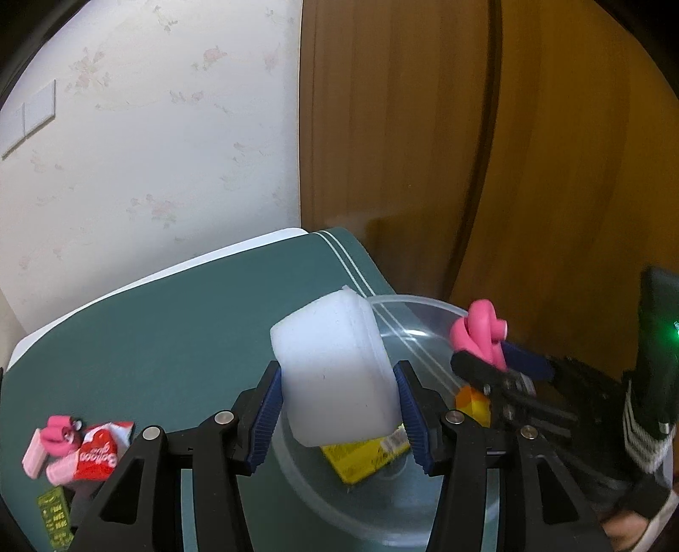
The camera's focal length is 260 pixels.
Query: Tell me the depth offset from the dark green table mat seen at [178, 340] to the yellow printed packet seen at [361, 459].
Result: -9 centimeters
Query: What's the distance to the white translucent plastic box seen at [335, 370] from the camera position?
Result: 10 centimeters
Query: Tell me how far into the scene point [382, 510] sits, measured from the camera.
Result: 14 centimeters
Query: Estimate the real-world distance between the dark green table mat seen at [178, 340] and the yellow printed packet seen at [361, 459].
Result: 21 centimeters
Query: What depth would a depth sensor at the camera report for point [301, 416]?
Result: 10 centimeters
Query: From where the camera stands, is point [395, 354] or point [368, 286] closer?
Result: point [395, 354]
